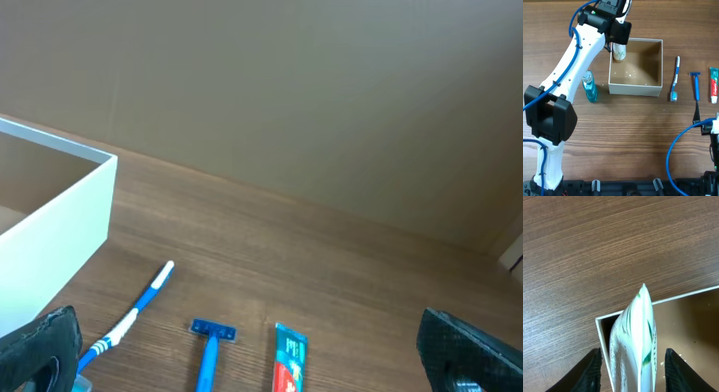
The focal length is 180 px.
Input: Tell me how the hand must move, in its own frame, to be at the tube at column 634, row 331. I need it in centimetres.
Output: right 0.1, up 2.2, back 0.6
